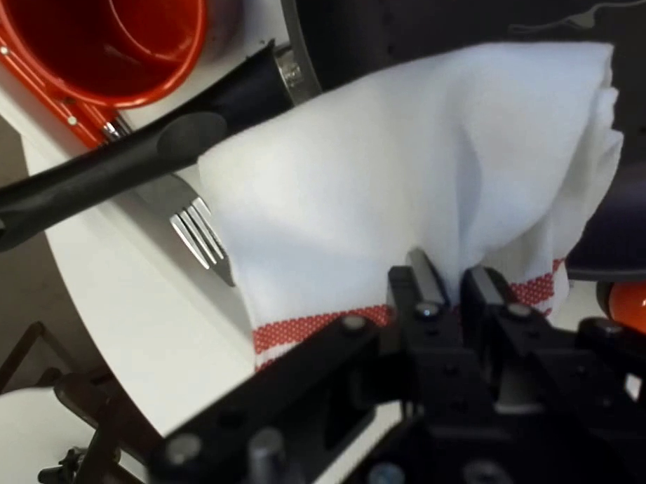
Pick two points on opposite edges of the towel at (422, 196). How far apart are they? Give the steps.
Real size ~ 13.6 cm
Edge pixels: (219, 235), (619, 160)
Size in the image = sqrt((619 - 219)**2 + (235 - 160)**2) = 407 px
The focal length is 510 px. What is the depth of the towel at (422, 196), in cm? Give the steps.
Depth = focal length * real size / size in the image = 510 * 13.6 / 407 = 17.0 cm
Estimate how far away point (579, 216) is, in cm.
16.9
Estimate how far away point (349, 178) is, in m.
0.167
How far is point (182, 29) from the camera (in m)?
0.282
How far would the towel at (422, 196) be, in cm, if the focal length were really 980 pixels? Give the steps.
Depth = focal length * real size / size in the image = 980 * 13.6 / 407 = 32.7 cm
